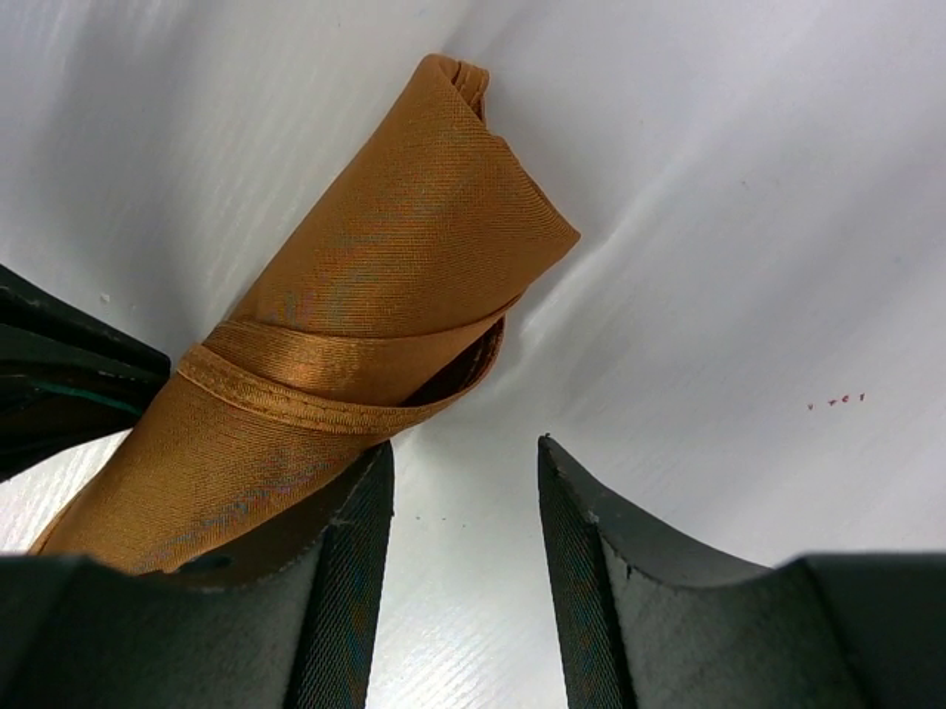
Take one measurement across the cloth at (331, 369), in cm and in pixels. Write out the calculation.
Physical span ≈ 5.0 cm
Edges: (243, 298), (403, 427)
Apparent span = √((403 − 243)² + (427 − 298)²) = 206 px
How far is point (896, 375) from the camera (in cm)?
14.8
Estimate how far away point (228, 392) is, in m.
0.13
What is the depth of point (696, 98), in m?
0.13
